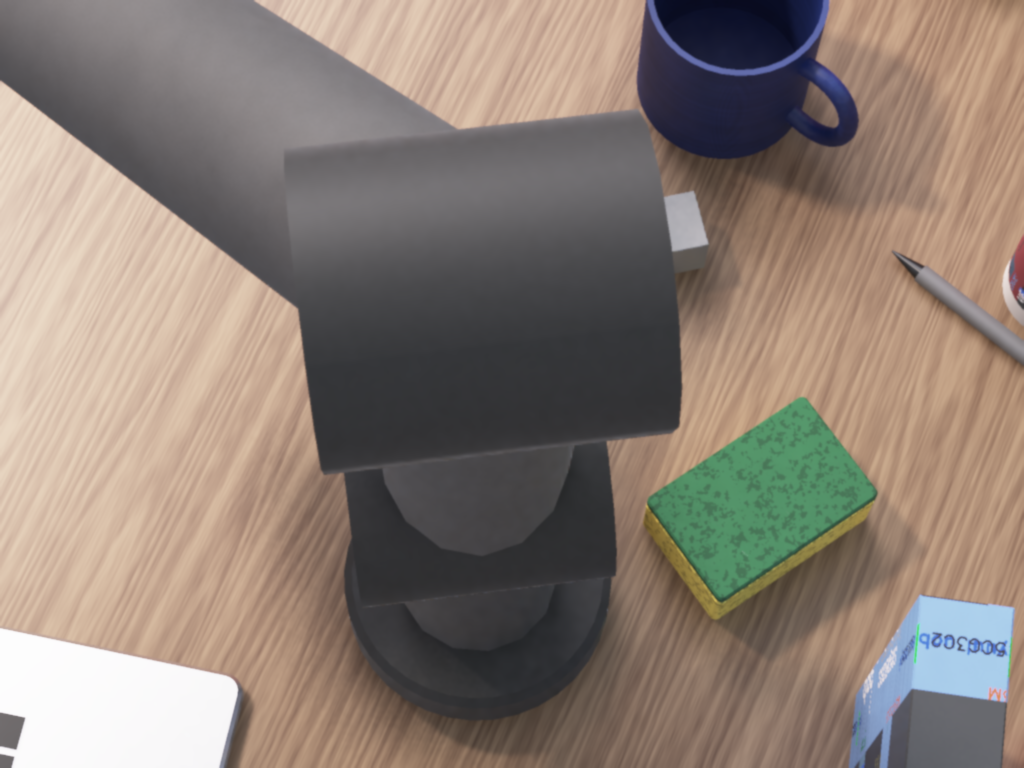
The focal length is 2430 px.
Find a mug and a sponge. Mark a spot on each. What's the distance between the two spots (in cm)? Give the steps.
Mug: at (731, 98), depth: about 119.1 cm
Sponge: at (758, 507), depth: about 115.1 cm
Difference across the image: about 19.9 cm
Depth difference = 119.1 - 115.1 = 4.0 cm
Straight-line distance = sqrt(difference across the image^2 + depth difference^2) = sqrt(19.9^2 + 4.0^2) = 20.3 cm
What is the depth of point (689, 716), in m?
1.157
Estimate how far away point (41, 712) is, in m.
1.144
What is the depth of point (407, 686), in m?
1.129
